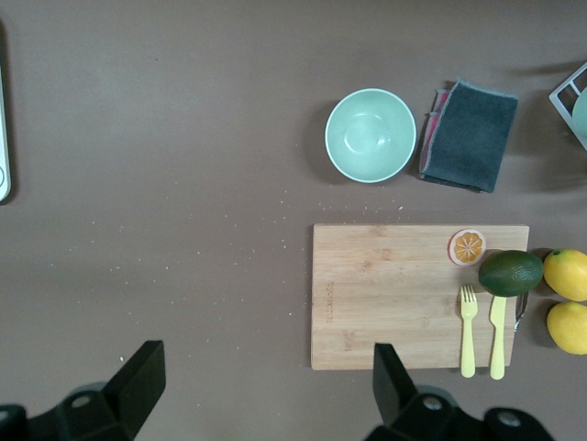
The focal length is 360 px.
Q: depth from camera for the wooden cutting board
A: roughly 540 millimetres
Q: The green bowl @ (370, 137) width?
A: roughly 119 millimetres
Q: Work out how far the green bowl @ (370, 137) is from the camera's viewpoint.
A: roughly 499 millimetres
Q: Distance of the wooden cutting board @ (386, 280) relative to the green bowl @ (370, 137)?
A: roughly 215 millimetres
